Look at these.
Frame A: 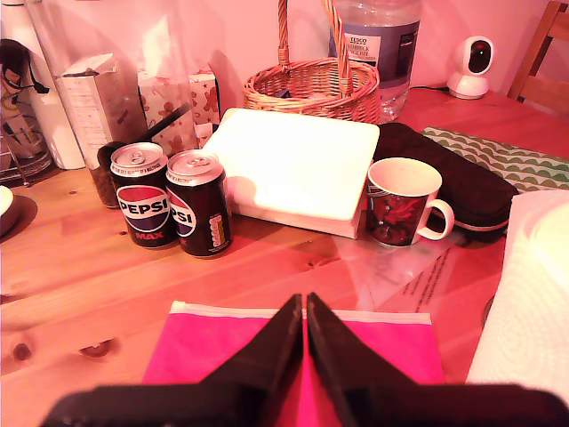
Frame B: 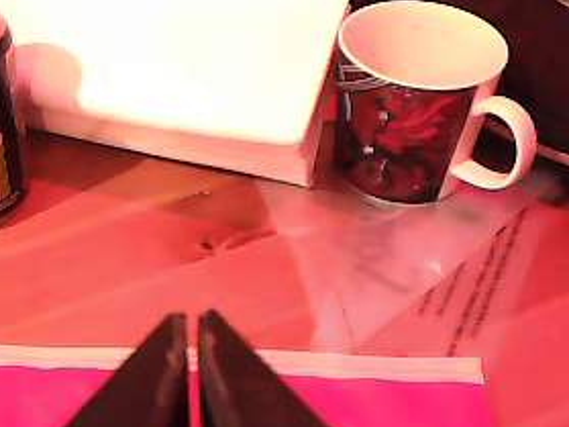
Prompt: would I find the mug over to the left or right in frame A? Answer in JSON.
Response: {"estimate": "right"}

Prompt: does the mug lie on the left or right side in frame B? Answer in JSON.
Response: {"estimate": "right"}

